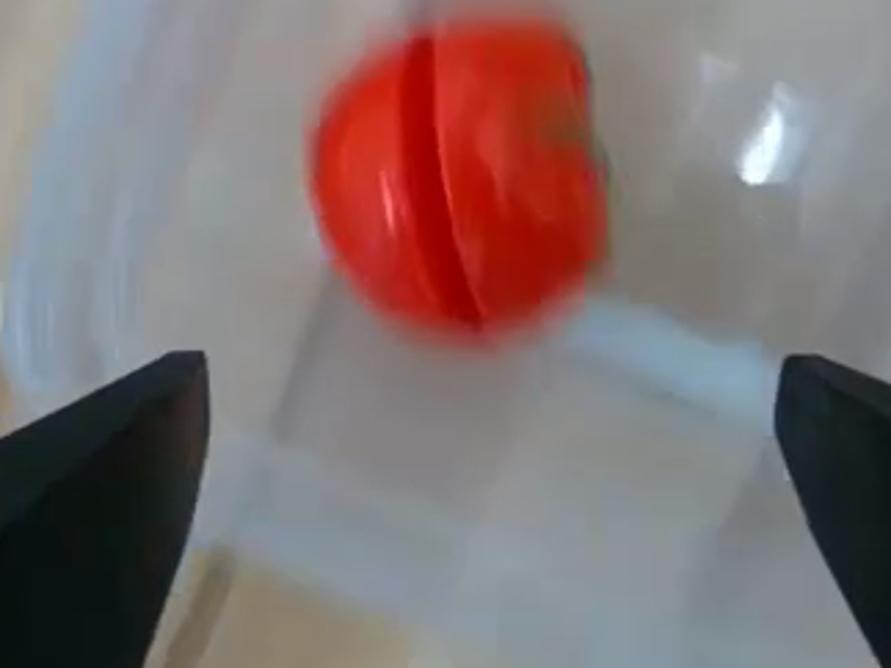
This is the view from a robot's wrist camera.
depth at the red tomato (mm)	155
L/R offset to the red tomato (mm; use signs: + is right)	-3
